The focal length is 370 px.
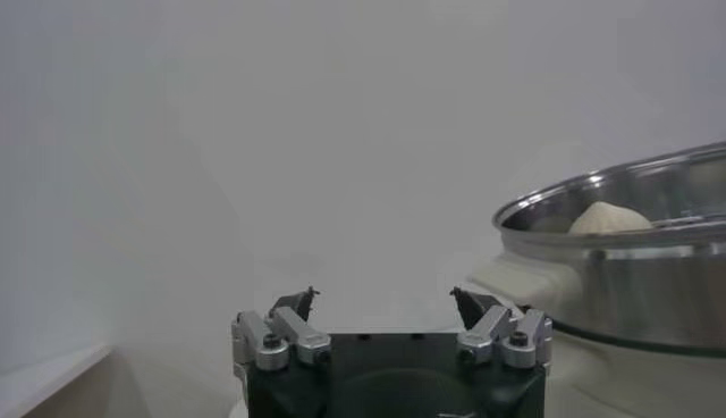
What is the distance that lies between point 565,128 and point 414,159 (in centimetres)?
26.6

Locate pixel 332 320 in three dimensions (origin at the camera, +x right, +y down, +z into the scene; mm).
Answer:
(-56, 192, 653)

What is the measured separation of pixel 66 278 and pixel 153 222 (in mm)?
173

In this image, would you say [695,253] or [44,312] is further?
[44,312]

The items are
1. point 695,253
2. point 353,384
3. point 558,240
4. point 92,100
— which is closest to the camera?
point 353,384

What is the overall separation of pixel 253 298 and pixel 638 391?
0.545 m

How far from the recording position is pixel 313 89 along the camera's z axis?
1.977 ft

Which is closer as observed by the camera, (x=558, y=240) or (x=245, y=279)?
(x=558, y=240)

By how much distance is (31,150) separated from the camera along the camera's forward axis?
58.2cm

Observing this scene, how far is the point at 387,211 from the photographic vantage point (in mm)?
636

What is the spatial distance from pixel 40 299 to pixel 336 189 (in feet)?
1.712

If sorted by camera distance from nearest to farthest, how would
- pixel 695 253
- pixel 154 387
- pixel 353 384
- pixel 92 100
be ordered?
pixel 353 384
pixel 695 253
pixel 92 100
pixel 154 387

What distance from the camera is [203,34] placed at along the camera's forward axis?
580mm

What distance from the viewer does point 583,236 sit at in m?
0.230

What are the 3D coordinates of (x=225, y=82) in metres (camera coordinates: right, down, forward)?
(-0.223, -0.204, 0.592)

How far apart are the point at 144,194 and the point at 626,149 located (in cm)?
82.1

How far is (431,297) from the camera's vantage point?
65.8 centimetres

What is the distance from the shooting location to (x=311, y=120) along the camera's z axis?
23.98 inches

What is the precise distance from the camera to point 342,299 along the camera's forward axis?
25.57 inches

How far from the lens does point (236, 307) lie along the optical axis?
639 millimetres

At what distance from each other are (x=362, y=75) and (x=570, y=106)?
1.169 feet

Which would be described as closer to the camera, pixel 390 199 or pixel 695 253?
pixel 695 253

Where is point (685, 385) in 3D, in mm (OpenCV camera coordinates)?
(185, 100, 213)
